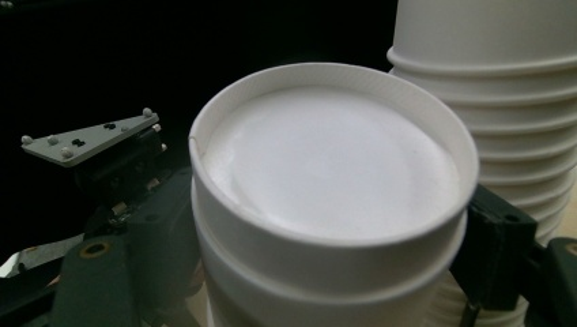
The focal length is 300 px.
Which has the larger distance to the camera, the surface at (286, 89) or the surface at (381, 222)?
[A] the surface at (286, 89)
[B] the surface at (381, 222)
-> [A] the surface at (286, 89)
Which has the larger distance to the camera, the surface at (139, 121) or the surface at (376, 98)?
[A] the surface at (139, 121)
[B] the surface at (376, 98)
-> [A] the surface at (139, 121)
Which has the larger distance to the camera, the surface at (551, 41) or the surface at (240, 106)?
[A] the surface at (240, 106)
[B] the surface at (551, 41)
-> [B] the surface at (551, 41)
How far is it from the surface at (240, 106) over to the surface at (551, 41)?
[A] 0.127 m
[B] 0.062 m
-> [A] 0.127 m
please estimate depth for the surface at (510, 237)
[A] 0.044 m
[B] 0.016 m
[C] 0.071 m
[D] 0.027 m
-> [C] 0.071 m
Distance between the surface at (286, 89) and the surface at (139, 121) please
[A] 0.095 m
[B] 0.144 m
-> [B] 0.144 m
